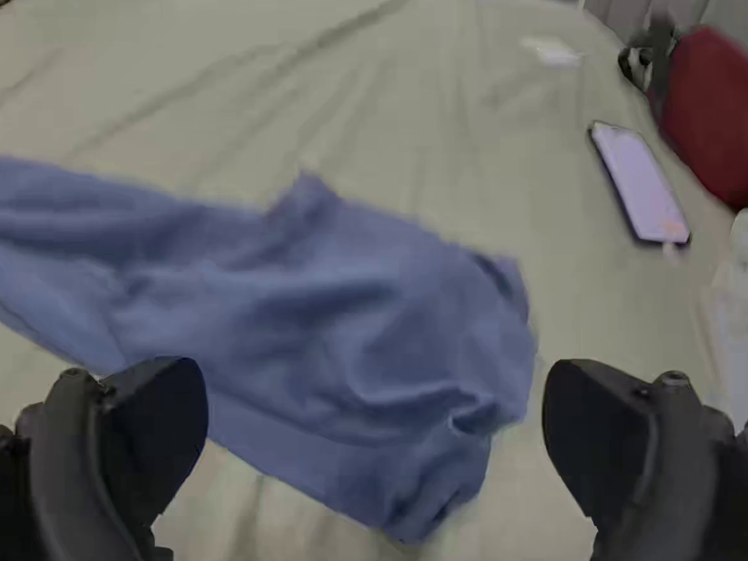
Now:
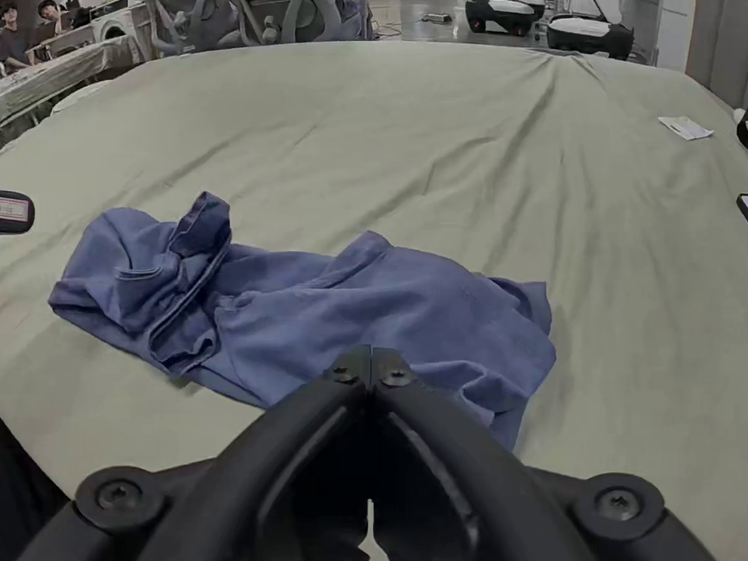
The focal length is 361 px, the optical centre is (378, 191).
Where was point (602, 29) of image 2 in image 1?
out of view
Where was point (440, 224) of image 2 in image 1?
[172, 134]
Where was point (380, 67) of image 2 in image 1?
out of view
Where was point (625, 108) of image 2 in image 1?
[479, 26]
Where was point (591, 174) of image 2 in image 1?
[383, 84]
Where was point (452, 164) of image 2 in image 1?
[223, 73]
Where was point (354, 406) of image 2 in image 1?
on the gripper
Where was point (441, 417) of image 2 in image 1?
on the gripper
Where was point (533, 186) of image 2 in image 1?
[298, 94]
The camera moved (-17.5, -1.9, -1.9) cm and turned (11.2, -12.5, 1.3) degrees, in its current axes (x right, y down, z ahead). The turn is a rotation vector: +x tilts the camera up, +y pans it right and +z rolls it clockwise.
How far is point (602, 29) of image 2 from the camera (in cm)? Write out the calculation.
In image 1: out of view, so can't triangulate
Estimated depth ≈ 223.7 cm
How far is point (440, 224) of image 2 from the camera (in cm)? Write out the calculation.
In image 1: (172, 134)
Lens distortion: too large to triangulate
Estimated depth ≈ 34.1 cm
